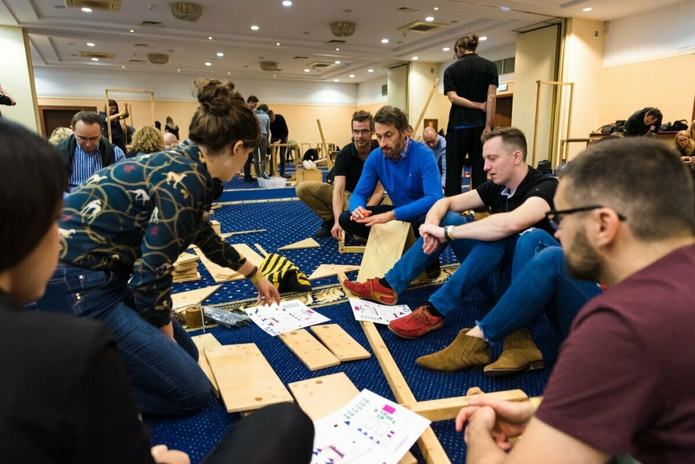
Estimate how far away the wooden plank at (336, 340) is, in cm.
212.7
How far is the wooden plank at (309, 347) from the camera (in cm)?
206.6
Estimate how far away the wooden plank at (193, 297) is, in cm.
270.3
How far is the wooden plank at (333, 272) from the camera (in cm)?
320.5
